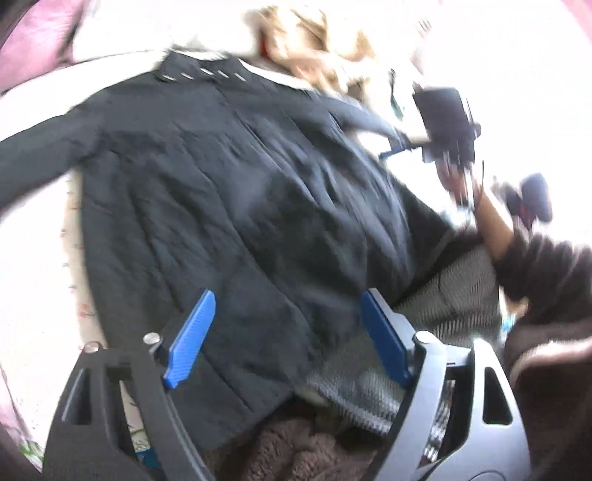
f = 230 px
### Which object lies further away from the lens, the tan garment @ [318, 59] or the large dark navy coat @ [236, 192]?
tan garment

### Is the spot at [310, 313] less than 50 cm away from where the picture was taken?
Yes.

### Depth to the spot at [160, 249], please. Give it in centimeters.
20.7

